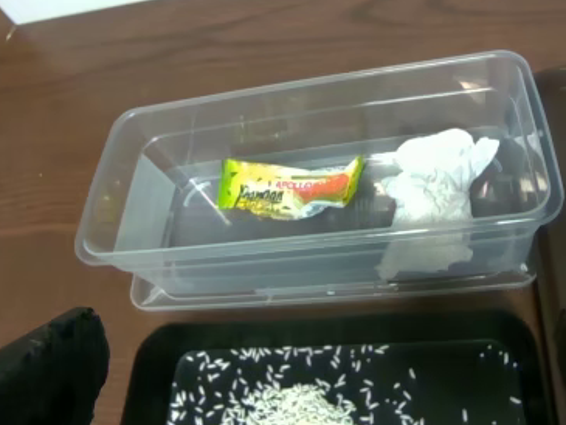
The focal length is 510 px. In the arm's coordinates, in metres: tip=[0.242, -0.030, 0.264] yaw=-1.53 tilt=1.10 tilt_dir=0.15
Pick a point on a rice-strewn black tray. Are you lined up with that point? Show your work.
Rice-strewn black tray: at (467, 352)
Spot straight below the gripper: below the image
Gap right in the image ≈ 0.040 m
Gap up in the image ≈ 0.062 m
Image right, in the arm's axes = (cos(yaw), sin(yaw)) = (cos(-1.53), sin(-1.53)) = (0.041, -0.999)
Image up, in the arm's axes = (-sin(yaw), cos(yaw)) = (0.999, 0.041)
Move = gap right * image right + gap up * image up = 0.040 * (0.041, -0.999) + 0.062 * (0.999, 0.041) = (0.064, -0.037) m
Goal = tip + move = (0.242, -0.030) + (0.064, -0.037) = (0.306, -0.067) m
Length of the move = sqrt(0.064^2 + (-0.037)^2) = 0.074 m
Lined up (within 0.02 m)? 0.074 >= 0.02, so no
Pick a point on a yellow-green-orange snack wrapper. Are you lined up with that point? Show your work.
Yellow-green-orange snack wrapper: at (284, 193)
Spot straight below the gripper: below the image
Gap right in the image ≈ -0.090 m
Gap up in the image ≈ 0.193 m
Image right, in the arm's axes = (cos(yaw), sin(yaw)) = (cos(-1.53), sin(-1.53)) = (0.041, -0.999)
Image up, in the arm's axes = (-sin(yaw), cos(yaw)) = (0.999, 0.041)
Move = gap right * image right + gap up * image up = -0.090 * (0.041, -0.999) + 0.193 * (0.999, 0.041) = (0.189, 0.098) m
Goal = tip + move = (0.242, -0.030) + (0.189, 0.098) = (0.431, 0.068) m
Length of the move = sqrt(0.189^2 + 0.098^2) = 0.213 m
Lined up (within 0.02 m)? 0.213 >= 0.02, so no
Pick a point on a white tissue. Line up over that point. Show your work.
White tissue: at (442, 160)
Spot straight below the gripper: below the image
Gap right in the image ≈ 0.041 m
Gap up in the image ≈ 0.196 m
Image right, in the arm's axes = (cos(yaw), sin(yaw)) = (cos(-1.53), sin(-1.53)) = (0.041, -0.999)
Image up, in the arm's axes = (-sin(yaw), cos(yaw)) = (0.999, 0.041)
Move = gap right * image right + gap up * image up = 0.041 * (0.041, -0.999) + 0.196 * (0.999, 0.041) = (0.197, -0.033) m
Goal = tip + move = (0.242, -0.030) + (0.197, -0.033) = (0.439, -0.063) m
Length of the move = sqrt(0.197^2 + (-0.033)^2) = 0.200 m
Already lined up (within 0.02 m)? 0.200 >= 0.02, so no
